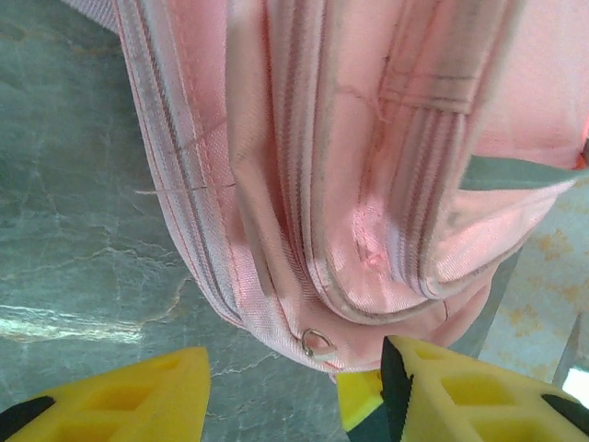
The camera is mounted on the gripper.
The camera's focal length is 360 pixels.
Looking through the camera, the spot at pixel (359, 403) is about 0.174 m away.
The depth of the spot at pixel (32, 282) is 0.133 m.
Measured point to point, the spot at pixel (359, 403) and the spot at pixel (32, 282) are 0.151 m apart.
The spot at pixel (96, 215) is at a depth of 0.142 m.
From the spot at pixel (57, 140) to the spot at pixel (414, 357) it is 0.133 m.
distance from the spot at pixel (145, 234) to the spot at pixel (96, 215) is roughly 0.022 m
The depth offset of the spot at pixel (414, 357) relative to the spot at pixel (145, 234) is -0.083 m.
